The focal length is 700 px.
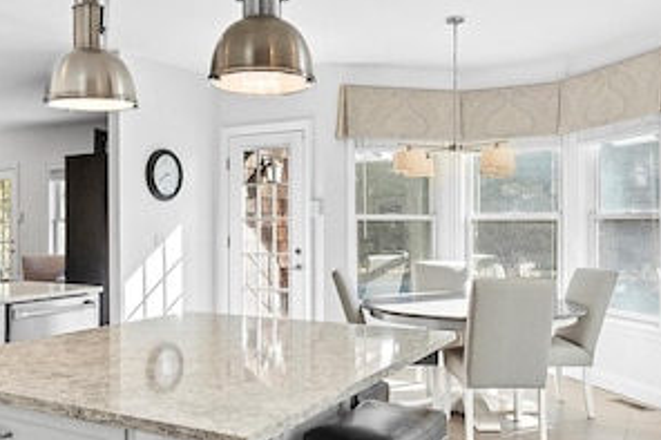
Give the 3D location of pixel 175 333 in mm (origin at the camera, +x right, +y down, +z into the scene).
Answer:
(-536, 390, 2363)

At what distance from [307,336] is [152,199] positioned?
11.1 ft

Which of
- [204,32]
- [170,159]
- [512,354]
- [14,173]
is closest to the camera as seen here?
[512,354]

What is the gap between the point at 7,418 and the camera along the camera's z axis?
1.56m

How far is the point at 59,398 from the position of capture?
58.1 inches

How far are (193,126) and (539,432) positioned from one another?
3.57 metres

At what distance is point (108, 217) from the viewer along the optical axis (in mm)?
5399

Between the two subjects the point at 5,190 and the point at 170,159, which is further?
the point at 5,190

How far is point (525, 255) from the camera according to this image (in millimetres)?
5808

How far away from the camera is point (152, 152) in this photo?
5406 millimetres

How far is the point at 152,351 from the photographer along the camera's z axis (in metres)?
2.03

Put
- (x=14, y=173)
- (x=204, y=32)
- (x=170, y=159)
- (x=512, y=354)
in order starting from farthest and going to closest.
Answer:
(x=14, y=173) → (x=170, y=159) → (x=204, y=32) → (x=512, y=354)

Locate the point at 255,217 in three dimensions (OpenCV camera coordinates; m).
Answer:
(-0.66, -0.02, 6.00)

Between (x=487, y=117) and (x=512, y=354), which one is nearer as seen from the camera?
(x=512, y=354)

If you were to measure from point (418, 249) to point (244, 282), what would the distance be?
1515mm

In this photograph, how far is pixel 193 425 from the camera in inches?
50.9

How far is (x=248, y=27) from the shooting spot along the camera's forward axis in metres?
1.79

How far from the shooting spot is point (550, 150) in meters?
5.73

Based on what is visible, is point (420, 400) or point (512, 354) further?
point (420, 400)

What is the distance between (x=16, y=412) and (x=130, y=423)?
38cm

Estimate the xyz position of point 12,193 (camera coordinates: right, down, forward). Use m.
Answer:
(-4.16, -0.35, 8.85)

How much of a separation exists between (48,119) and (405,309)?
582 centimetres

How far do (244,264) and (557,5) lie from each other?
3.19 meters
